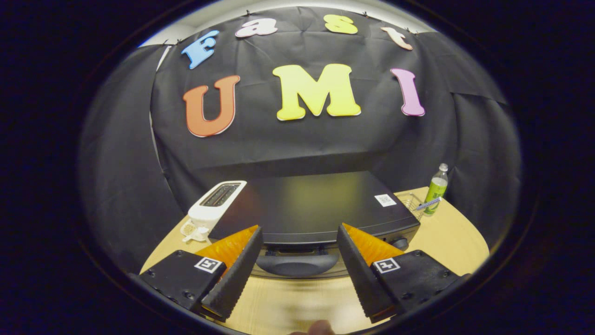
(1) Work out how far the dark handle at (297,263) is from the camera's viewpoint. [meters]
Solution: 0.14
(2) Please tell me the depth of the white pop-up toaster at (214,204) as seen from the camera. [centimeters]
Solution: 30
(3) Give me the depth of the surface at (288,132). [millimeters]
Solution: 570
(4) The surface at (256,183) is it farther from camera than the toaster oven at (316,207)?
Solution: yes
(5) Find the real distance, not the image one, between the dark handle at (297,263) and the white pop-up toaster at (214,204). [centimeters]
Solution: 25
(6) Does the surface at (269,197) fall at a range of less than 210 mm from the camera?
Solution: no
